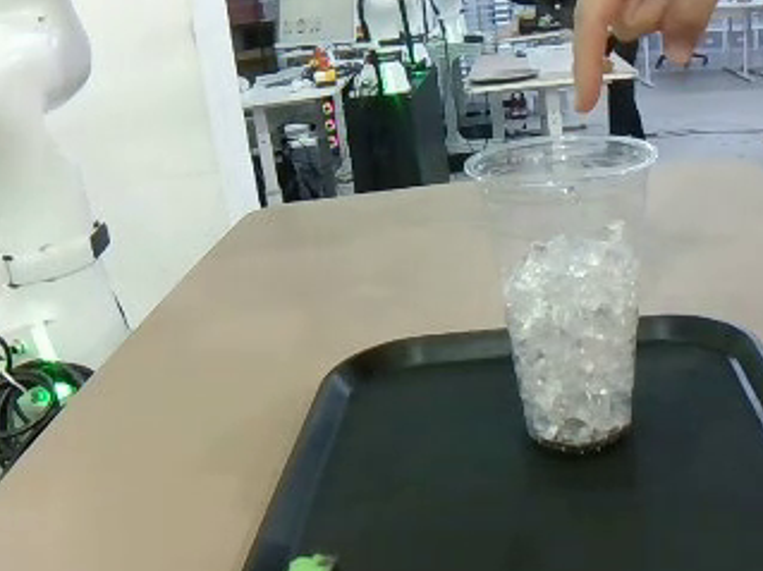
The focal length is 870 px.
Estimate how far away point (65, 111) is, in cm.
182.6
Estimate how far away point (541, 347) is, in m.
0.412
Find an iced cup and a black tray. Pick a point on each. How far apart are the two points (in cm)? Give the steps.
Iced cup: pixel (563, 197), depth ≈ 38.0 cm
Black tray: pixel (477, 543), depth ≈ 36.0 cm
Offset in the image plane ≈ 15.3 cm
Depth offset = 38.0 − 36.0 = 2.0 cm
Total distance = √(offset in the image plane² + depth offset²) = √(15.3² + 2.0²) = 15.4 cm
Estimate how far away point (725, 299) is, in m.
0.584
